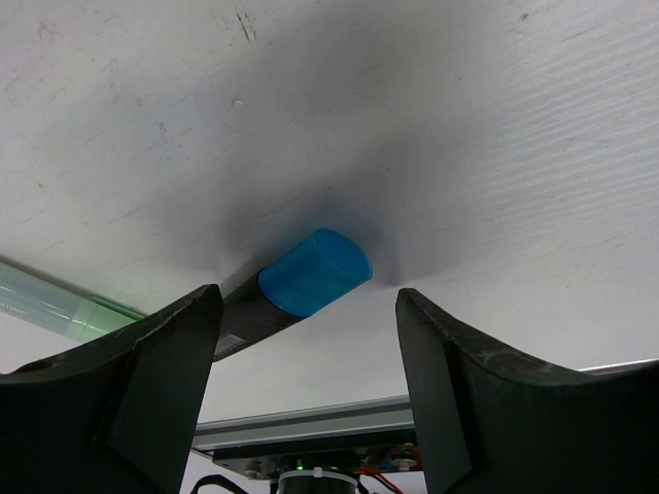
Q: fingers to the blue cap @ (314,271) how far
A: About 0.8 inches
